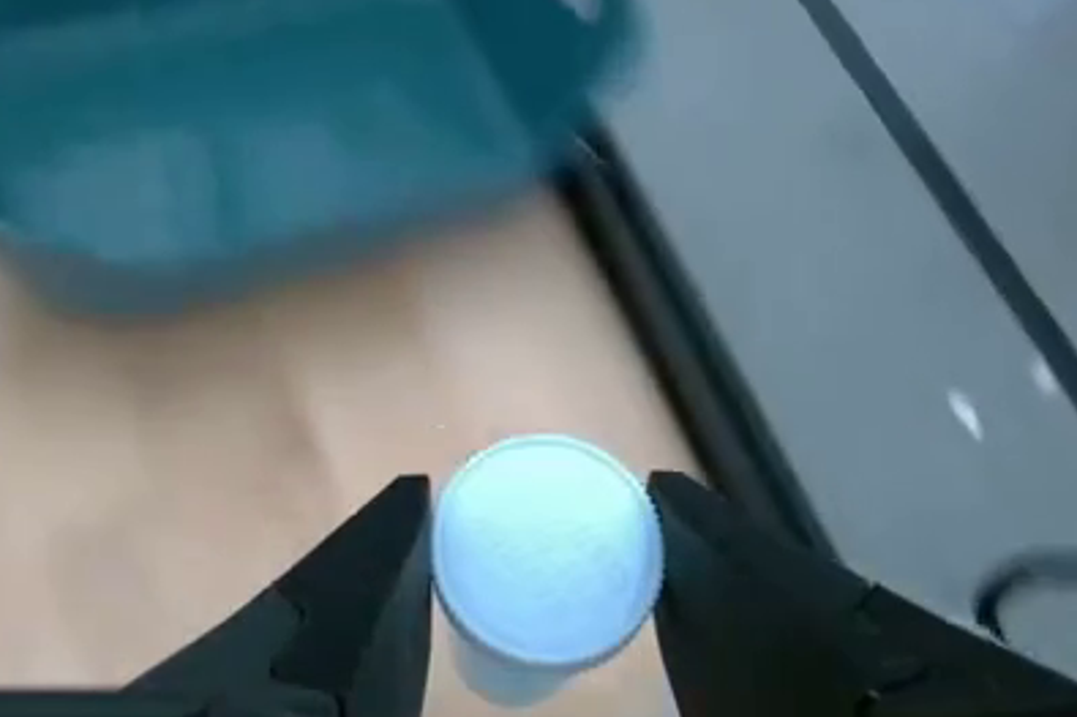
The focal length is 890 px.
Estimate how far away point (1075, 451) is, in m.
1.302
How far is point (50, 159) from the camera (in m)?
0.290
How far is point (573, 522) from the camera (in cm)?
9.8
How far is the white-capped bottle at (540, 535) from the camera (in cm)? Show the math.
True size ≈ 2.7 cm
Endpoints: (516, 436), (576, 676)
Size in the image = √((576 − 516)² + (676 − 436)²) = 247 px
Depth = focal length × true size / size in the image = 890 × 2.7 / 247 = 9.7 cm
